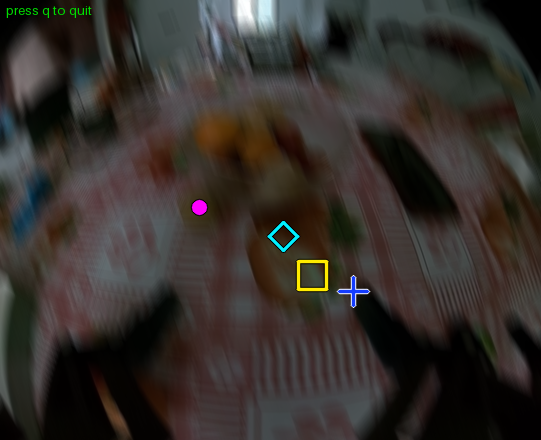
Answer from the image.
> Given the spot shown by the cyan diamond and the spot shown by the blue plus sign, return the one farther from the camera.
the spot shown by the cyan diamond
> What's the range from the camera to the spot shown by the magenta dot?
12.4 cm
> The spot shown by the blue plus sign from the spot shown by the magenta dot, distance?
10.6 cm
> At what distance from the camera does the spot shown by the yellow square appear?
11.8 cm
